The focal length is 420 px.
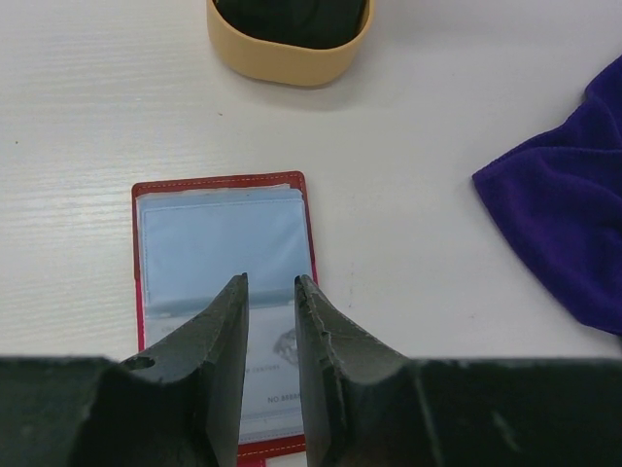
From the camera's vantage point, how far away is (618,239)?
285 mm

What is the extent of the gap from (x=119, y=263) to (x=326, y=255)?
12.1cm

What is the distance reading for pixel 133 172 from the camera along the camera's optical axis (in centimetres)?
24.4

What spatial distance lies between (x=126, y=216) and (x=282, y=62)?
0.427 feet

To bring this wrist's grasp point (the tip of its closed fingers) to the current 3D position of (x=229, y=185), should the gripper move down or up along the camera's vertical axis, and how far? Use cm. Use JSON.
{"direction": "up", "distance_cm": 4.6}

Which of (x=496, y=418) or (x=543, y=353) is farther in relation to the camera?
(x=543, y=353)

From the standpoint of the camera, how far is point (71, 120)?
9.60 inches

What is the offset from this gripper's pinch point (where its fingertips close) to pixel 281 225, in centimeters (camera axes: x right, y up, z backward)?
(-0.3, 2.2, -9.7)

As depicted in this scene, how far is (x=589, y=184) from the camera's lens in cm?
28.3

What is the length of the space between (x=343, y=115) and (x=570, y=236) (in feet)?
0.55

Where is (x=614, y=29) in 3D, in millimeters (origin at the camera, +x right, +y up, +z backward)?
(241, 163, -356)

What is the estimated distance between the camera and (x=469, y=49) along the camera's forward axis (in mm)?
321

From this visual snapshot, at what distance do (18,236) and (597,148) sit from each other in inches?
14.78

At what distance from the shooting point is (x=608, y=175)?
29.5 cm

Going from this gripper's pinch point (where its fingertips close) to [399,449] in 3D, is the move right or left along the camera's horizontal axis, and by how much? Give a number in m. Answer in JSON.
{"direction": "right", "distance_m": 0.023}

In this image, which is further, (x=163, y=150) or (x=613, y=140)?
(x=613, y=140)

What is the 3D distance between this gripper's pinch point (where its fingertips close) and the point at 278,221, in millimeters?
100

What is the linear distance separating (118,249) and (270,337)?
0.10 m

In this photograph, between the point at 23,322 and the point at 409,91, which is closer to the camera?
the point at 23,322

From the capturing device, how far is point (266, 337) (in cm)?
22.8

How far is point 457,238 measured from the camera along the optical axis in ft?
0.92

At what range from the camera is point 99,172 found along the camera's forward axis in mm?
240

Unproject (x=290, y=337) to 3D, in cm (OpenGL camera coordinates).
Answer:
(-1.2, -5.7, -23.1)

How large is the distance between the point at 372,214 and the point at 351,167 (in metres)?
0.03

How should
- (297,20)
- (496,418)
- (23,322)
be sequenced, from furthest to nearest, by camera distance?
(297,20)
(23,322)
(496,418)

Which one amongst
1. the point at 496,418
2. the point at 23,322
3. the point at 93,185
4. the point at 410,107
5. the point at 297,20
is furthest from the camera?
the point at 410,107

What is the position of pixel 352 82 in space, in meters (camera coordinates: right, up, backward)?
(0.028, 0.104, -0.292)
